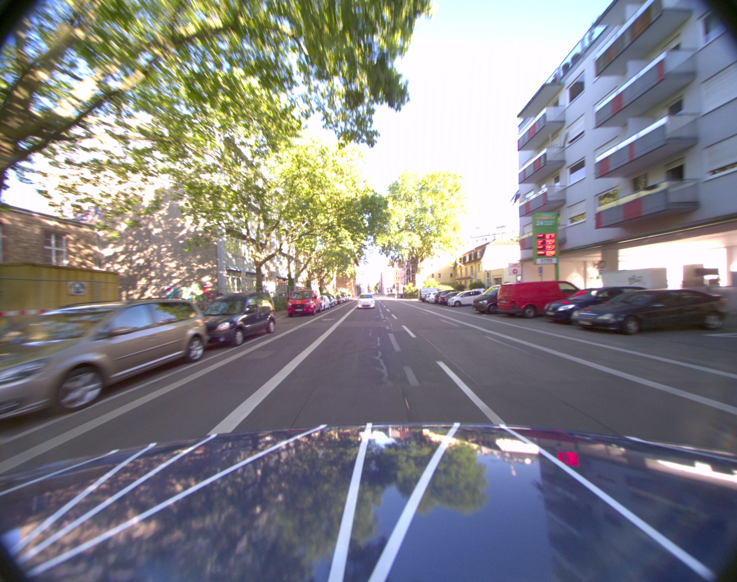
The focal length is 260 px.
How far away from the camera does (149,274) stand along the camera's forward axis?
75.4 ft

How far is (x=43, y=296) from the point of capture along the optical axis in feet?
29.8

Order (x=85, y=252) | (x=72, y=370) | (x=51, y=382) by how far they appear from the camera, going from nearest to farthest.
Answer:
(x=51, y=382), (x=72, y=370), (x=85, y=252)

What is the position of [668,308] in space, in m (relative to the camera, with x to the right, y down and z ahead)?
(9.69, 0.46, 8.41)

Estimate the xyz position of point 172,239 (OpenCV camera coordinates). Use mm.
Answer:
(-17514, -4779, 22902)

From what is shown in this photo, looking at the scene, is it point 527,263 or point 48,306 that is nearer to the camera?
point 48,306

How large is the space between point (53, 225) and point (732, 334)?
123ft

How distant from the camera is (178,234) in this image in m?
22.9

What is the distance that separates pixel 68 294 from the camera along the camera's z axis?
32.2ft

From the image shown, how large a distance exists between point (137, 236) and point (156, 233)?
66.0 inches

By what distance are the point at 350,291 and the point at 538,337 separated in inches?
2340

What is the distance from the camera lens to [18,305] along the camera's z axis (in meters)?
8.64

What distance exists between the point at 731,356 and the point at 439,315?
11426 millimetres

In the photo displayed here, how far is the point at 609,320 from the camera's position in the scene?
854 centimetres

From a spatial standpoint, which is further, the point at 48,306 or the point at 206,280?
the point at 206,280

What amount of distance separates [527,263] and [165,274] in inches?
1292

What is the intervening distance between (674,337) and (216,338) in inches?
552

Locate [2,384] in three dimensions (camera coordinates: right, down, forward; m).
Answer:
(-4.57, 1.12, 3.21)

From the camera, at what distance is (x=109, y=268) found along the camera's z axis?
22971mm

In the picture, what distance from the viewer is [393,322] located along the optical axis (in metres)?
13.6

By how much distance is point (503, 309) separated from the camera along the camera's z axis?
14498 mm

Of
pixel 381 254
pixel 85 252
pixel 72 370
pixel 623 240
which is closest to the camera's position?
pixel 72 370

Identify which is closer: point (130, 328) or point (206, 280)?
point (130, 328)
